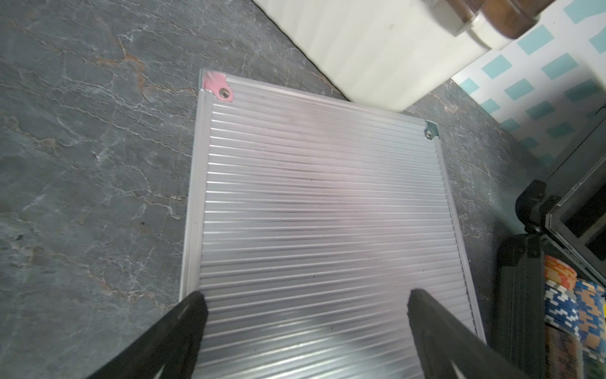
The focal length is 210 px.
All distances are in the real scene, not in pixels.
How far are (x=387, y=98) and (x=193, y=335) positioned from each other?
22.7cm

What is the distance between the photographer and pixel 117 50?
17.3 cm

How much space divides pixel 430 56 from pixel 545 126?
42.8 cm

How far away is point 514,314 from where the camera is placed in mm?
230

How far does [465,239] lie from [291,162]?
24.8cm

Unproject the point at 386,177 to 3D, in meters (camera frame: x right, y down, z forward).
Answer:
(0.084, -0.006, 0.218)

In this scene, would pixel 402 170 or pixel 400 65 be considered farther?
pixel 402 170

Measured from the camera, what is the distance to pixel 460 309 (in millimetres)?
217

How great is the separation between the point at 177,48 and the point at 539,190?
449 mm

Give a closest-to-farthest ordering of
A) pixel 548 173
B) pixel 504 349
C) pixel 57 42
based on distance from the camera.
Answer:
1. pixel 57 42
2. pixel 504 349
3. pixel 548 173

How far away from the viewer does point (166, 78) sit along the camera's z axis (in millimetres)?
182

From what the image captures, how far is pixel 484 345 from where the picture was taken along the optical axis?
6.3cm

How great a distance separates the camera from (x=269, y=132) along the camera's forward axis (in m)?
0.19

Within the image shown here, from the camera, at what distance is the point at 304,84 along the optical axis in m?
0.24

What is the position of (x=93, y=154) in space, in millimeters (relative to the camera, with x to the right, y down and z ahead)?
(-150, -20, 149)

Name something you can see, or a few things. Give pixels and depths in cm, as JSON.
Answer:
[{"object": "ribbed lid", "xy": [321, 203], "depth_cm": 17.7}]

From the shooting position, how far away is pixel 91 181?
14.5 cm

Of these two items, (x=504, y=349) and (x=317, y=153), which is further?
(x=504, y=349)
